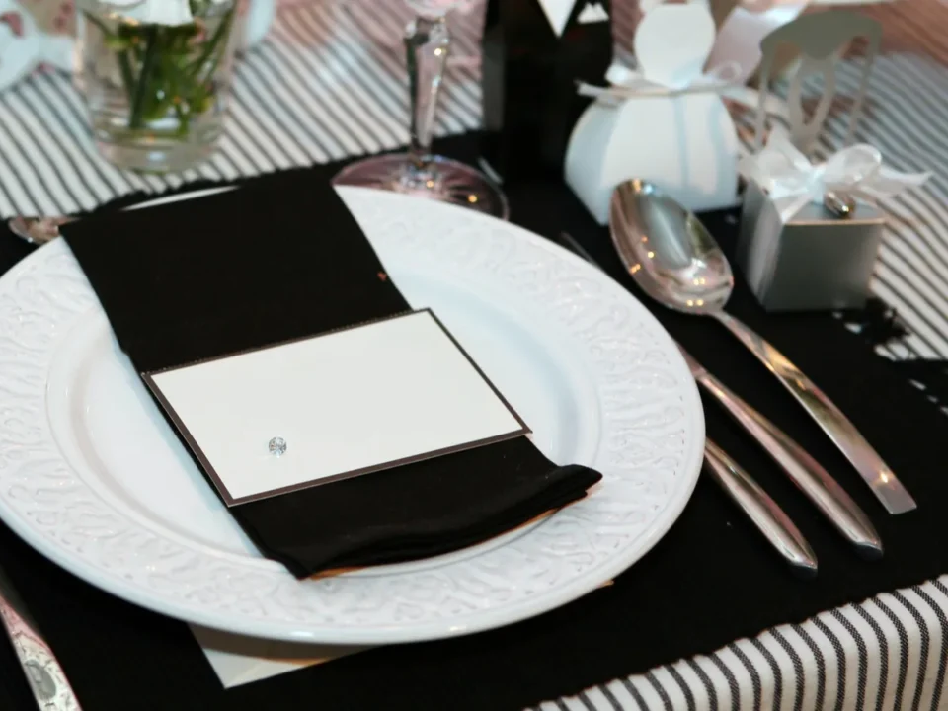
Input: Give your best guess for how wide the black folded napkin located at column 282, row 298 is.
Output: 9.7cm
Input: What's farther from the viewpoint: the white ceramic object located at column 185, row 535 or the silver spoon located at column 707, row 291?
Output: The silver spoon
